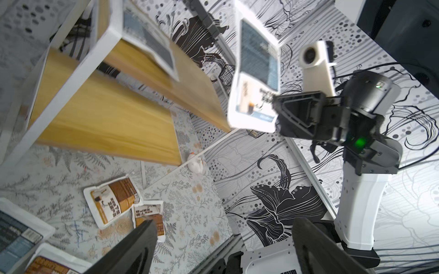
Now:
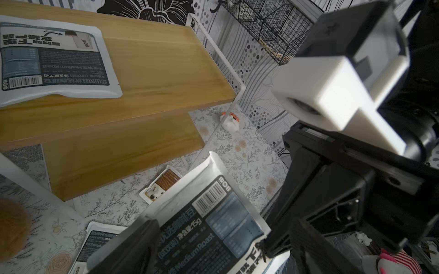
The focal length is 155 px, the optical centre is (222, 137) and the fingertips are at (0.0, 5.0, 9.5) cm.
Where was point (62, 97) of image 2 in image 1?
[151, 57]
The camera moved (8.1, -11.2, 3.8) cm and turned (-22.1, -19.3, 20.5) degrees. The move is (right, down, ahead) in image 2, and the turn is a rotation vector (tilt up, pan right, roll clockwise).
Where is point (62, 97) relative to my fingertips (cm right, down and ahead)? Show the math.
In image 1: (151, 57)
Lens distortion: small
Without the rotation = (151, 57) rotated by (22.1, 19.3, -20.5) degrees = (159, 8)
Shift in x = 159 - 62 = 97 px
Pixels from centre = 159 - 222 = -63 px
Depth = (focal length × move right - pixels from centre × move ahead) / shift = (155 × 8.1 - (-63) × 3.8) / 97 = (1255.5 - (-239.4)) / 97 = 1494.9 / 97 = 15.4 cm
Right of the camera ≈ -15.9 cm
Down from the camera ≈ -3.8 cm
Offset = (right, down, depth) - fingertips = (-15.9, -3.8, 15.4) - (0.0, 5.0, 9.5) = (-15.9, -8.8, 5.9) cm
Between the fingers? no
